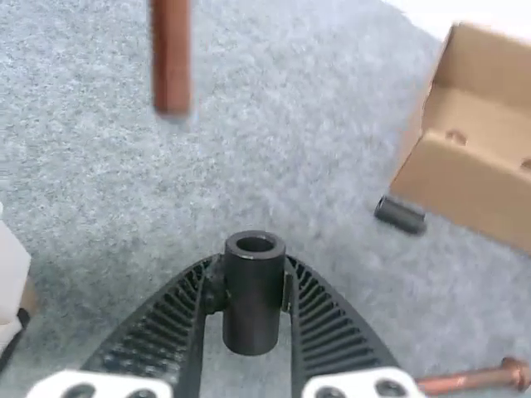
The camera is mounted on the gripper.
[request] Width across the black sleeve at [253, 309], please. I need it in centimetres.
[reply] 1.8 cm
